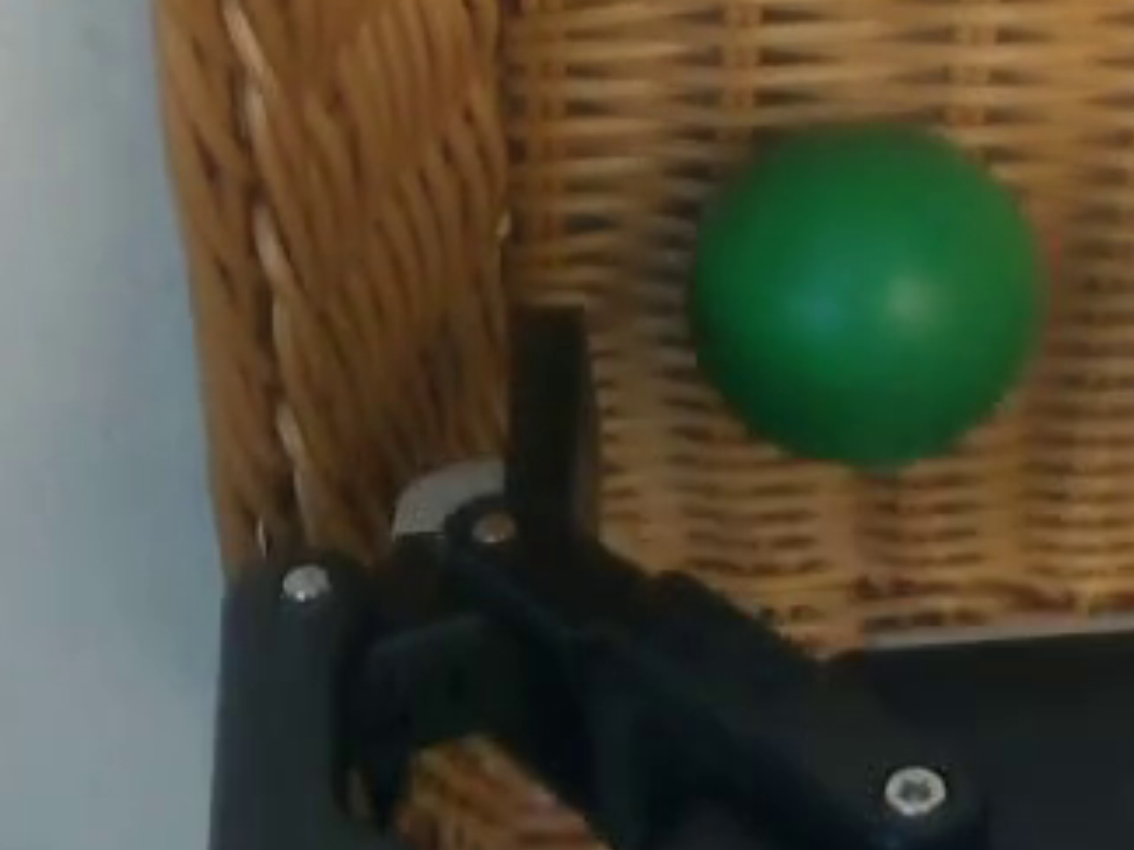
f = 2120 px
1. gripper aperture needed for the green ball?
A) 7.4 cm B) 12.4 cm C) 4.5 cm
C
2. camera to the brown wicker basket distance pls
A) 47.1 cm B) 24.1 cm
B
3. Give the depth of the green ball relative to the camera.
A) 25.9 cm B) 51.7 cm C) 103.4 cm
A
